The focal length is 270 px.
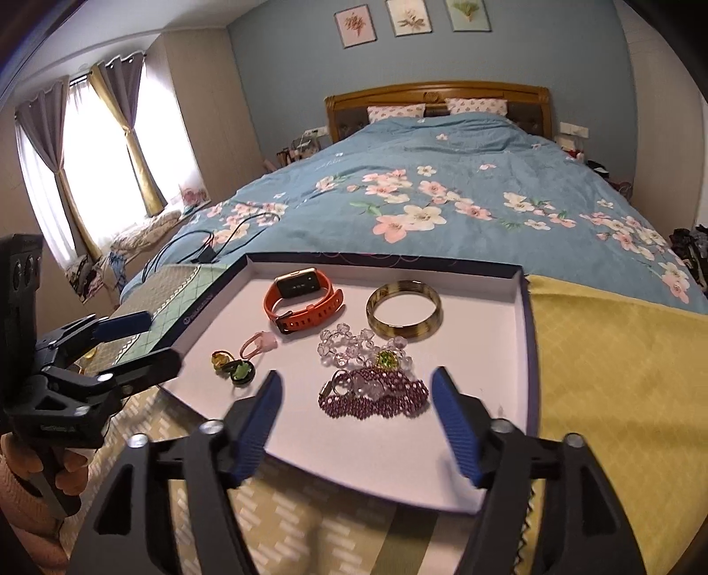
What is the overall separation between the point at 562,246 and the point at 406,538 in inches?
19.85

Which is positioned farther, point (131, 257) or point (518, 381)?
point (131, 257)

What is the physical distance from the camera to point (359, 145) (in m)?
1.39

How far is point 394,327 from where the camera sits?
19.8cm

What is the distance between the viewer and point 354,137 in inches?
59.52

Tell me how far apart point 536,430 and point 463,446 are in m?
0.06

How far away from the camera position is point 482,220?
486mm

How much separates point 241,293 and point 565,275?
0.45m

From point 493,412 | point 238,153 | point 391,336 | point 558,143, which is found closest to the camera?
point 493,412

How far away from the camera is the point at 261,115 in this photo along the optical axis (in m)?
2.16

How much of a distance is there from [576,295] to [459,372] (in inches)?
5.40

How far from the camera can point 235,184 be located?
2.30 m

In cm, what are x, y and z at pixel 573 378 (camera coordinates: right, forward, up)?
(15.1, 13.9, -5.0)

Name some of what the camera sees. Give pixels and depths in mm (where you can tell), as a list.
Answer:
- bed (443, 186): 662 mm
- horn bangle (404, 308)
- green-stone ring (387, 358)
- purple beaded bracelet (376, 400)
- clear bead bracelet (350, 347)

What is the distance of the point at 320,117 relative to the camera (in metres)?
2.01

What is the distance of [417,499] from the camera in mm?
115

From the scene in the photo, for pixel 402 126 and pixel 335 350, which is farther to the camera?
pixel 402 126

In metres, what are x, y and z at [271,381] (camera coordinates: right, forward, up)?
(-0.033, 0.101, -0.029)
